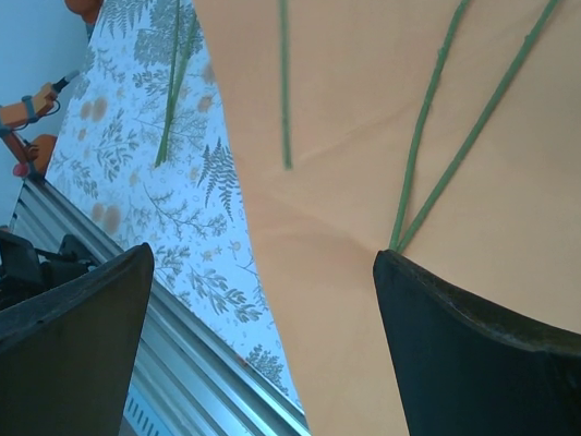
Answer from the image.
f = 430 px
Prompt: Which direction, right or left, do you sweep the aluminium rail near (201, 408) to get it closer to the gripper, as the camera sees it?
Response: Right.

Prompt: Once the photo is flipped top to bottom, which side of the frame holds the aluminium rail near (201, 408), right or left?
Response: Left.

